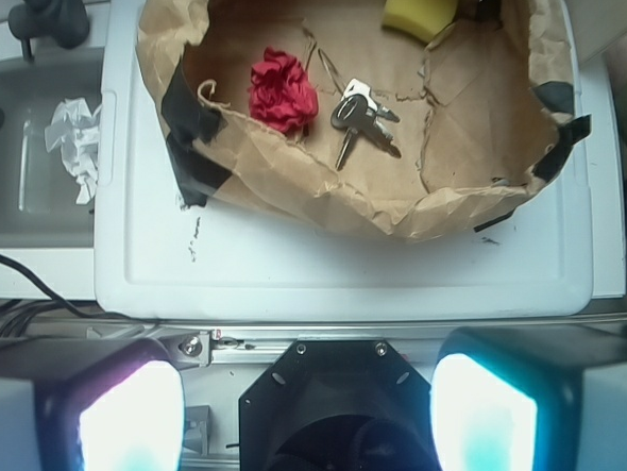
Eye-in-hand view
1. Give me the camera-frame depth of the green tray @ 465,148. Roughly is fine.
not in the image
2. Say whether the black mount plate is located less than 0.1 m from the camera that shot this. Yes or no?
no
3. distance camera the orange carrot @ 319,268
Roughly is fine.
not found
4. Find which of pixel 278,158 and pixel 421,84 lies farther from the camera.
pixel 421,84
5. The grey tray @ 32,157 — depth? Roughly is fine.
approx. 0.33 m
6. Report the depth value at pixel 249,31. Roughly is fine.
approx. 0.29 m
